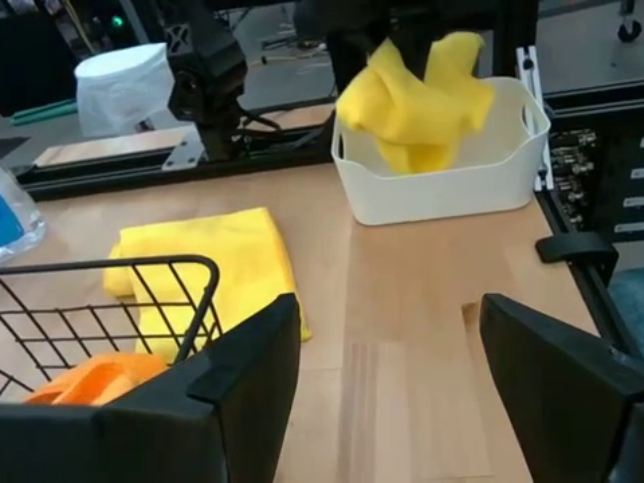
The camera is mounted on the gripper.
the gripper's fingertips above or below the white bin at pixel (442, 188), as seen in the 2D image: below
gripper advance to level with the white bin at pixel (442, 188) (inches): 12.0
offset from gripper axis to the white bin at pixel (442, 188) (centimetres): 7.4 to the right, 3.2 down
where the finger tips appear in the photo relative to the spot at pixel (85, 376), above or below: above
